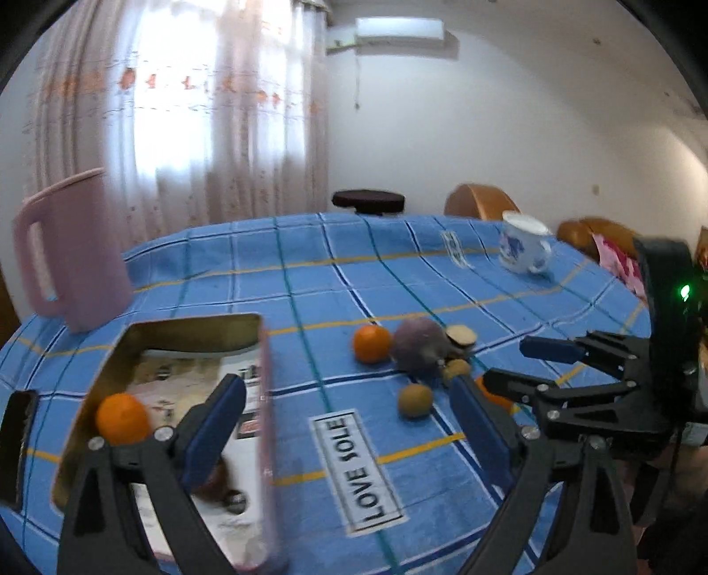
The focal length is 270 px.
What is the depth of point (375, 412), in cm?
19.5
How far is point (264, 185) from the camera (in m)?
1.575
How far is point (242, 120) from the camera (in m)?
1.167
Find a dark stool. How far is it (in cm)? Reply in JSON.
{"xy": [372, 202], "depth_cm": 197.3}
